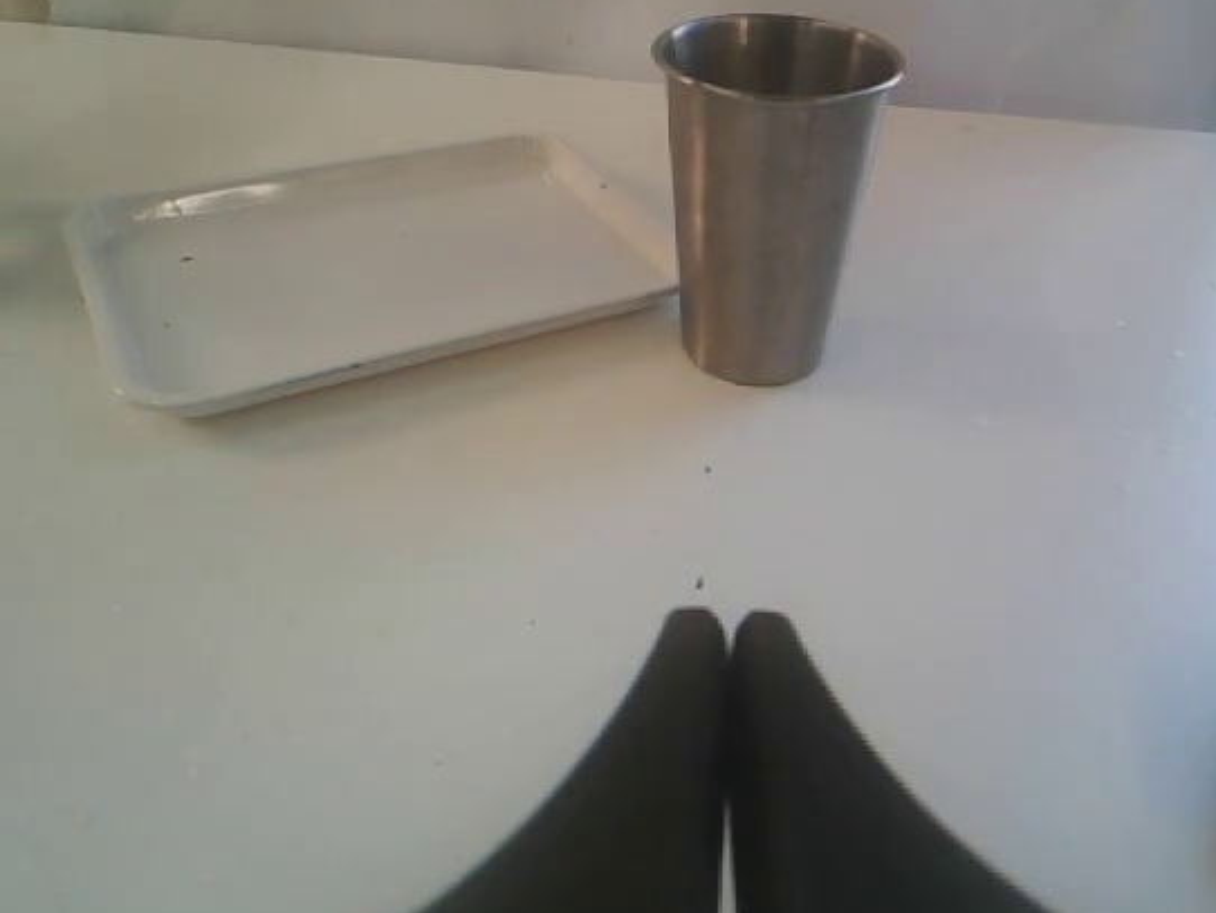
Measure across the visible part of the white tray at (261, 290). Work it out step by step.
Physical span: about 25.0 cm
Edges: (90, 318), (659, 227)
Apparent span = sqrt((659 - 90)^2 + (318 - 227)^2) = 576 px
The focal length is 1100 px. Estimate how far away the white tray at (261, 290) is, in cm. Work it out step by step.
Depth = focal length * physical span / apparent span = 1100 * 25.0 / 576 = 47.7 cm
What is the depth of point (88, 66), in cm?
73.1
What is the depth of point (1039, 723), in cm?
32.2
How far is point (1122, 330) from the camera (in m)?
0.506
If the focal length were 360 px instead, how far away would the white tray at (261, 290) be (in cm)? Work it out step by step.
Depth = focal length * physical span / apparent span = 360 * 25.0 / 576 = 15.6 cm
